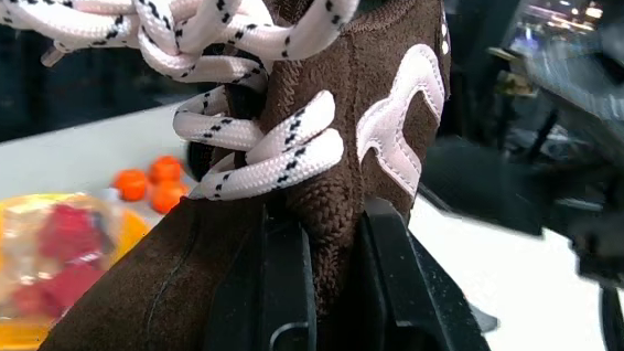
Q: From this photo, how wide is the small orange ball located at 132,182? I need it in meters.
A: Approximately 0.037 meters
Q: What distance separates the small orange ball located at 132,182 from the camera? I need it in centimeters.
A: Approximately 50.2 centimeters
